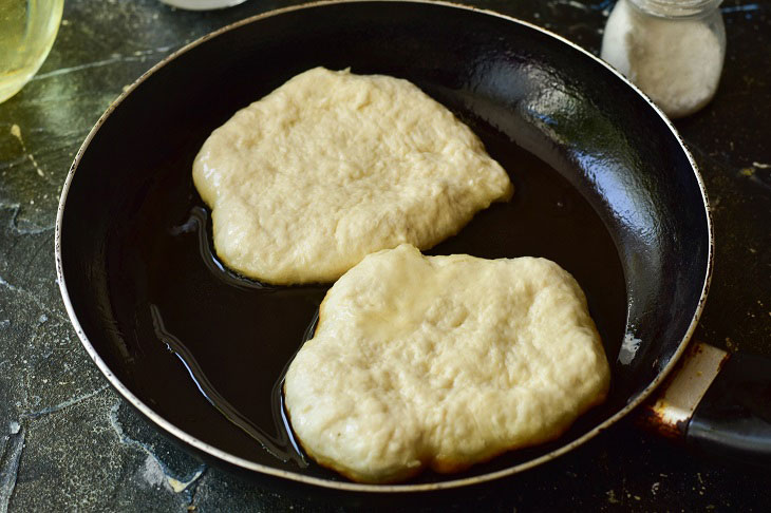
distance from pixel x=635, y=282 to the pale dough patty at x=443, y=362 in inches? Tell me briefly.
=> It comes to 4.2 inches.
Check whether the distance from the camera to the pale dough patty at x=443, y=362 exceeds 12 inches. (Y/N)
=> Y
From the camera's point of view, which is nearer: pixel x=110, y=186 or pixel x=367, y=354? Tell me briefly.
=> Closer: pixel x=367, y=354
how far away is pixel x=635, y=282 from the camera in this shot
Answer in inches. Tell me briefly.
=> 21.3 inches, roughly.
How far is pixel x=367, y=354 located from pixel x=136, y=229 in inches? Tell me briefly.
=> Best guess: 5.4 inches.
